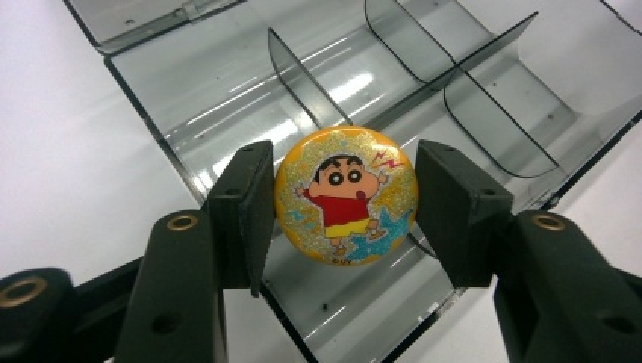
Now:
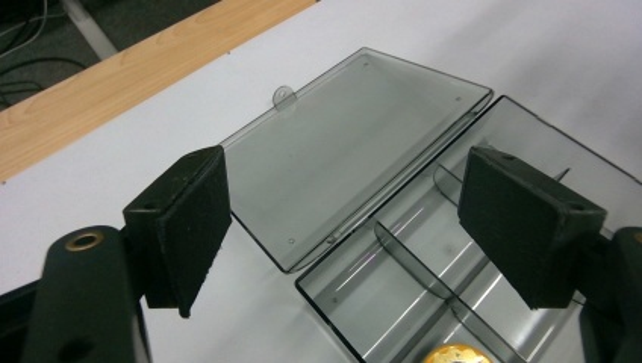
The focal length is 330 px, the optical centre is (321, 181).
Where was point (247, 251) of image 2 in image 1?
[91, 63]
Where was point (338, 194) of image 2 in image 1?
[237, 14]
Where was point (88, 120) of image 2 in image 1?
out of view
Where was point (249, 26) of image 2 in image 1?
out of view
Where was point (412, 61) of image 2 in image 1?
out of view
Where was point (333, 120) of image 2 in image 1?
out of view
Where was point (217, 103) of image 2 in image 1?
out of view
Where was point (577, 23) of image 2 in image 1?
out of view
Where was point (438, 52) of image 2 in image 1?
out of view
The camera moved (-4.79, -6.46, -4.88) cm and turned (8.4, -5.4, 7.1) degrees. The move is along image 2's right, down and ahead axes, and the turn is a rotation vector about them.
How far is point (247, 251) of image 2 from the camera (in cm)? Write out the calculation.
Match in image 1: (91, 63)
Lens distortion: small
With the camera's turn undone = (91, 63) rotated by (-8.4, 5.4, -7.1) degrees = (132, 145)
Shift in x = 132 - 247 = -115 px
Pixels from centre = 132 - 321 = -189 px
Depth = (focal length * move right - pixels from centre * move ahead) / shift = (330 * (-4.79) - (-189) * (-4.88)) / (-115) = (-1580.7 - 922.32) / (-115) = -2503.02 / (-115) = 21.8 cm
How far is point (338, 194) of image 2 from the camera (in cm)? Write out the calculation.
Match in image 1: (237, 14)
Lens distortion: small
With the camera's turn undone = (237, 14) rotated by (-8.4, 5.4, -7.1) degrees = (258, 82)
Shift in y = 82 - 194 = -112 px
Pixels from centre = 82 - 181 = -99 px
Depth = (focal length * move down - pixels from centre * move ahead) / shift = (330 * (-6.46) - (-99) * (-4.88)) / (-112) = (-2131.8 - 483.12) / (-112) = -2614.92 / (-112) = 23.3 cm
